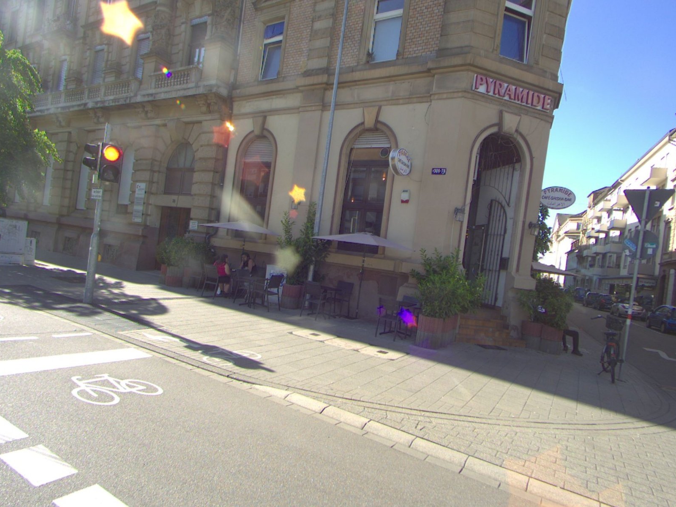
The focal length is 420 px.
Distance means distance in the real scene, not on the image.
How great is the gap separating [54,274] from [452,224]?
11444mm

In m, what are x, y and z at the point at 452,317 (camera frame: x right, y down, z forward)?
(2.36, 1.26, 8.58)

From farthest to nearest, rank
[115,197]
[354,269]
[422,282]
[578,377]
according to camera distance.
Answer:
[115,197], [354,269], [422,282], [578,377]

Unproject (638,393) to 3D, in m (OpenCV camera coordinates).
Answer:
(5.35, 2.40, 7.40)

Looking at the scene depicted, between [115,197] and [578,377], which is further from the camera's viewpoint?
[115,197]

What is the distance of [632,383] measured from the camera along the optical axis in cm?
825

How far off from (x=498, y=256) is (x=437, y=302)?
3.66m

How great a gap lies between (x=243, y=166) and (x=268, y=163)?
106 centimetres

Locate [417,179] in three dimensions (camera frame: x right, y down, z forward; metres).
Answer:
(1.98, -1.78, 10.51)

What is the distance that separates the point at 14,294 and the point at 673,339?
24463 millimetres

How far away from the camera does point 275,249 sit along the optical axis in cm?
1257

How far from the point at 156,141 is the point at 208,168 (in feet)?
11.0

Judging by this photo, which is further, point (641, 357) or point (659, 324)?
point (659, 324)

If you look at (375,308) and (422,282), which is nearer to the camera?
(422,282)

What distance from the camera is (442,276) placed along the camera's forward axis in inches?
381

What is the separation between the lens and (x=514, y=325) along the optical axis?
1035 centimetres

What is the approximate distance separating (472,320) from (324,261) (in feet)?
13.5

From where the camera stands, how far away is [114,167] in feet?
27.8

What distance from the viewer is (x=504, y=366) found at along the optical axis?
7.70 meters

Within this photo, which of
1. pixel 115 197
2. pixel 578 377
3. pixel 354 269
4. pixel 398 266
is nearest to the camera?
pixel 578 377

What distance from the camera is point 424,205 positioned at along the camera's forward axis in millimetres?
10230

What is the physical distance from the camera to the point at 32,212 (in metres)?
21.2

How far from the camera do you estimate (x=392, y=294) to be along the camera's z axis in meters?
10.6
